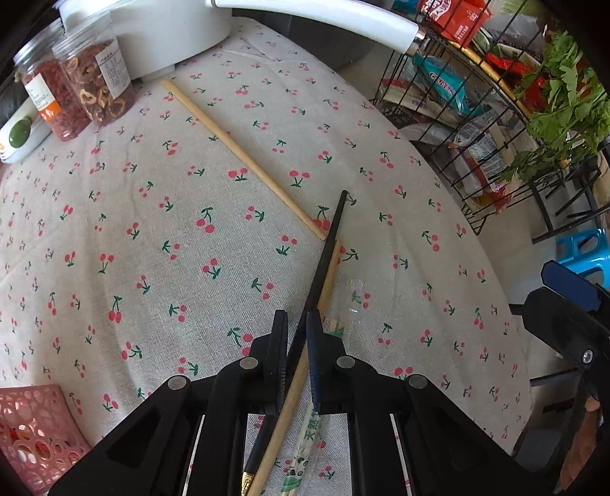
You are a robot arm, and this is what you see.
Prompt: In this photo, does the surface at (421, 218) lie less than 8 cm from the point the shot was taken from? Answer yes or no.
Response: No

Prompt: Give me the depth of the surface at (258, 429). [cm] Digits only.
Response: 11.0

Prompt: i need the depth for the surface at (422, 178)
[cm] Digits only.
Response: 17.9

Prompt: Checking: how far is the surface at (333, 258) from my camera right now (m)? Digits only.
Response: 0.146

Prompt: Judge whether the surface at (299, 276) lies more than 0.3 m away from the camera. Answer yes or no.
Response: No

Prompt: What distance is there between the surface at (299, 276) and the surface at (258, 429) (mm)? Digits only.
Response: 99

